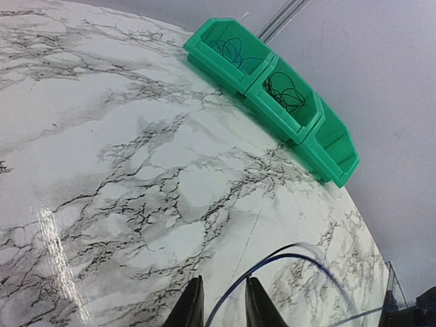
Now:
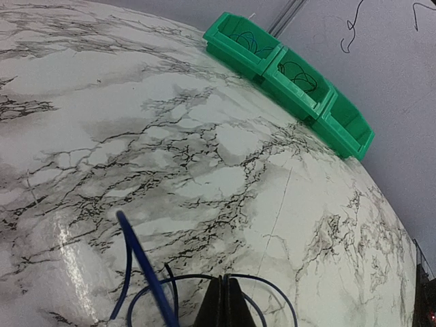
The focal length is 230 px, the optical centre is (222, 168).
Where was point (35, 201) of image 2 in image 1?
[0, 282]
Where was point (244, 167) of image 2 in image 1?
[205, 221]
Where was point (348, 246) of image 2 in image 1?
[309, 292]
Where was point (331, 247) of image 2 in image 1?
[289, 297]
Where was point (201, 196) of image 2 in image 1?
[154, 264]
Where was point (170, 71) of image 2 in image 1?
[138, 97]
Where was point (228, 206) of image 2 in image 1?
[181, 271]
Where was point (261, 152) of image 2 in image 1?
[227, 198]
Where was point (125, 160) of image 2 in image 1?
[78, 231]
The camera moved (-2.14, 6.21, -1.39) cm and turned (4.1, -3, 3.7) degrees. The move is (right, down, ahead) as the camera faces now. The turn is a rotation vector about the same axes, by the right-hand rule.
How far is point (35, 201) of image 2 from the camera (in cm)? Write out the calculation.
In image 1: (0, 282)
Lens distortion: too large to triangulate
Depth: about 9.2 cm
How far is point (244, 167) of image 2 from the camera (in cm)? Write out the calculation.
In image 1: (205, 221)
Lens distortion: small
Corrected for the turn = (205, 221) rotated by (-4.1, 3, -3.7) degrees = (221, 239)
Disparity in y = 239 - 167 = 72 px
Pixels from centre = 239 - 168 = 71 px
Depth = (focal length * move down - pixels from centre * move ahead) / disparity = (230 * 6.21 - 71 * (-1.39)) / 72 = (1428.3 - (-98.69)) / 72 = 1526.99 / 72 = 21.2 cm
